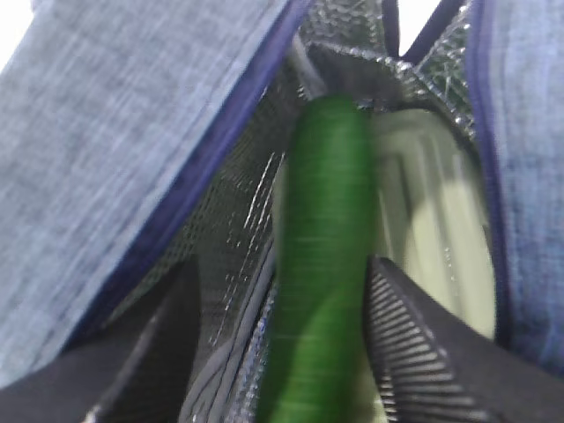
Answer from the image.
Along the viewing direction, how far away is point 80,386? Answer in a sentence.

The camera sees point 80,386 at a depth of 6.4 cm.

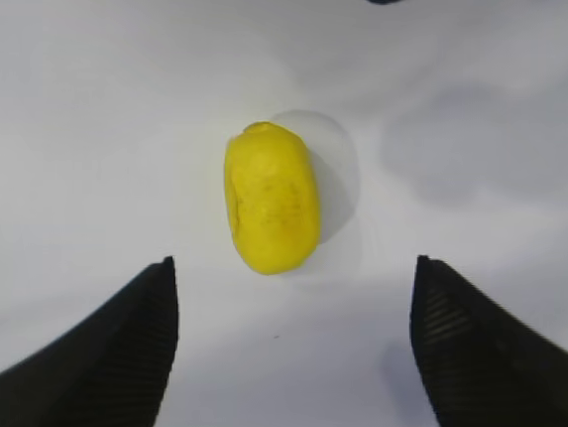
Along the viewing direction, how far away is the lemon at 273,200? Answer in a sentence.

The camera sees the lemon at 273,200 at a depth of 20.0 cm.

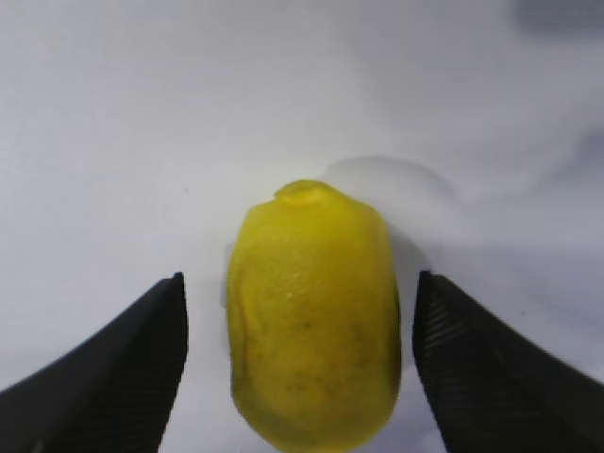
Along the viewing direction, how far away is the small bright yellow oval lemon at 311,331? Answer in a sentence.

The camera sees the small bright yellow oval lemon at 311,331 at a depth of 9.6 cm.

